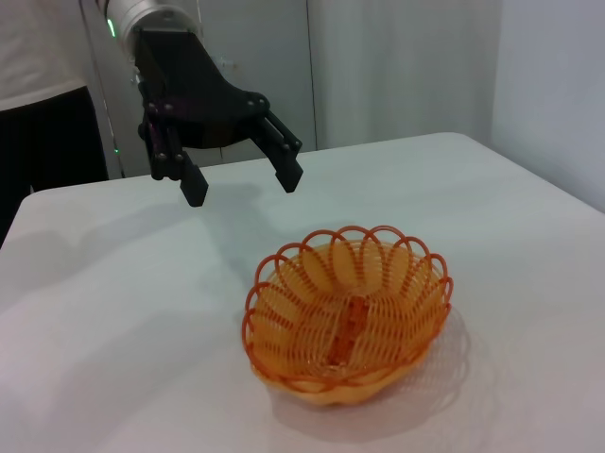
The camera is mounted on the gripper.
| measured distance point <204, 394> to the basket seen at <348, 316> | 4.6 in. |
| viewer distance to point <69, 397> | 15.1 in. |
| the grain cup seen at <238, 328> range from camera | No grain cup in this image. |
